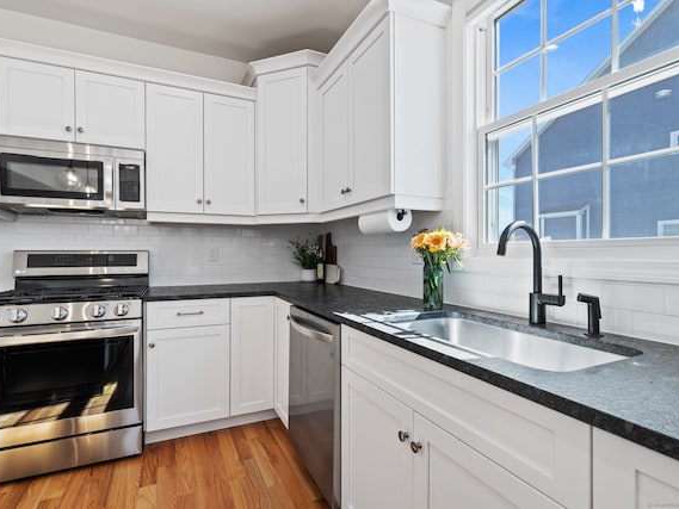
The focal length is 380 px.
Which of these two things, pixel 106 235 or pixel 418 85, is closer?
pixel 418 85

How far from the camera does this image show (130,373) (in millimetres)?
2166

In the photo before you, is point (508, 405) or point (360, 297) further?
point (360, 297)

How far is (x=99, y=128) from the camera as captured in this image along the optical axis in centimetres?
237

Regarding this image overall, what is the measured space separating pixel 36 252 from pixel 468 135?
273 cm

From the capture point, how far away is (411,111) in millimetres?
1885

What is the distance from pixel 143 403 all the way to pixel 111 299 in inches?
25.7

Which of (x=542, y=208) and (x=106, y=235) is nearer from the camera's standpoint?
(x=542, y=208)

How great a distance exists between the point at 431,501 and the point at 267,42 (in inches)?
118

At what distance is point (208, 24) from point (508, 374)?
2.86m

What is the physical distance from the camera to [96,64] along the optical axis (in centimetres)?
235

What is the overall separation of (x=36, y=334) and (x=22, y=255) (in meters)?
0.77

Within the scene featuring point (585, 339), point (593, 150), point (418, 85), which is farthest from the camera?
point (418, 85)

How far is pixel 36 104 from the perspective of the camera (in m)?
2.22

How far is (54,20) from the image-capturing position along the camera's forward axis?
102 inches

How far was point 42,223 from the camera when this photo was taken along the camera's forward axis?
98.6 inches

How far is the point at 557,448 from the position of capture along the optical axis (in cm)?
74

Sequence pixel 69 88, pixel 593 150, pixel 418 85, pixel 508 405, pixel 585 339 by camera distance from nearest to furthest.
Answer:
pixel 508 405 < pixel 585 339 < pixel 593 150 < pixel 418 85 < pixel 69 88

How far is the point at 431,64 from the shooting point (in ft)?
6.40

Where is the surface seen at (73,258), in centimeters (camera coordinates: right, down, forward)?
(-179, 2, 253)

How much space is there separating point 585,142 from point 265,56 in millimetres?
2489

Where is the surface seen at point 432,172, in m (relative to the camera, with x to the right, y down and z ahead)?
(0.47, -0.42, 1.95)

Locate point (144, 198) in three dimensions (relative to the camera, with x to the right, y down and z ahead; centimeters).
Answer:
(-128, -37, 248)
